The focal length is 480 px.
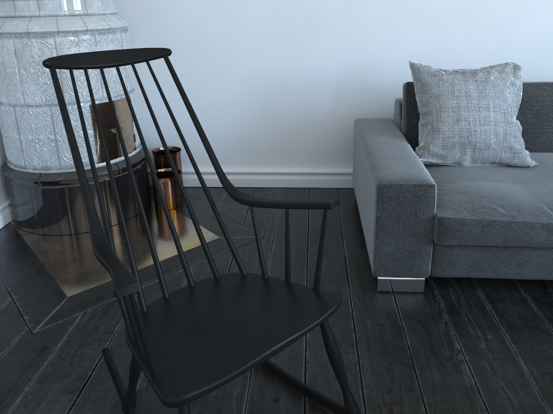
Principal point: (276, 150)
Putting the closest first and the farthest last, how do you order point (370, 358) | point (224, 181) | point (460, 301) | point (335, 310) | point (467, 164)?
1. point (335, 310)
2. point (224, 181)
3. point (370, 358)
4. point (460, 301)
5. point (467, 164)

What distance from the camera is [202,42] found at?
281 cm

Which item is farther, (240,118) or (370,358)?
(240,118)

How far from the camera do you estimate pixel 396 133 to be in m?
2.38

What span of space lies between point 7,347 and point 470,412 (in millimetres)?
1525

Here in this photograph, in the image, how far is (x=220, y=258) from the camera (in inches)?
86.9

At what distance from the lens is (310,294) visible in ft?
4.20

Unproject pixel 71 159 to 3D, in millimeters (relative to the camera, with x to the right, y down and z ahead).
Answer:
(-1028, 47, 2379)

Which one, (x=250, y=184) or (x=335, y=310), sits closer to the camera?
(x=335, y=310)

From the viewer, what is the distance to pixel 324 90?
284 centimetres

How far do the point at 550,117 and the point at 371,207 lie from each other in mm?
1146

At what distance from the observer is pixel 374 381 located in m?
1.48

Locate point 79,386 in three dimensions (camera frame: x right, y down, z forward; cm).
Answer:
(-62, 74, 148)

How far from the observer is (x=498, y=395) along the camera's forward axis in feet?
4.64

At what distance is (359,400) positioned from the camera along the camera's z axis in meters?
1.41

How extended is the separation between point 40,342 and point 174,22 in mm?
1818

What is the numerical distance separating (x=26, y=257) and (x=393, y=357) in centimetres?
173

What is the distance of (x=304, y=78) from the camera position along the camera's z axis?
283 cm

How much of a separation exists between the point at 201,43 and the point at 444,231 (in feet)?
5.77

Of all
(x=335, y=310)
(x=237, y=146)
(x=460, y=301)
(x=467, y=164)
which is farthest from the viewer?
(x=237, y=146)

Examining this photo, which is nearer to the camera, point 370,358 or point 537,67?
point 370,358

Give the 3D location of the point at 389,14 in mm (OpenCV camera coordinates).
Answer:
(638, -769, 2681)

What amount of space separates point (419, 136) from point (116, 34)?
1593mm
